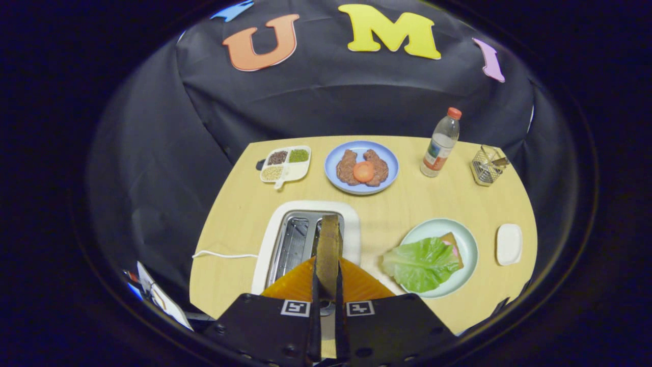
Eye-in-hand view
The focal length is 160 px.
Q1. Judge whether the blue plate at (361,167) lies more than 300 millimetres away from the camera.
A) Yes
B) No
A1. A

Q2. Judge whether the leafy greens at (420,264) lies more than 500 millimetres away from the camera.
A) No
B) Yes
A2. A

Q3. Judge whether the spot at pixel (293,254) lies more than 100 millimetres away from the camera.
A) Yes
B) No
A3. A

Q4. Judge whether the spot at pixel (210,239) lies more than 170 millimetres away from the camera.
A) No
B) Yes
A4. B

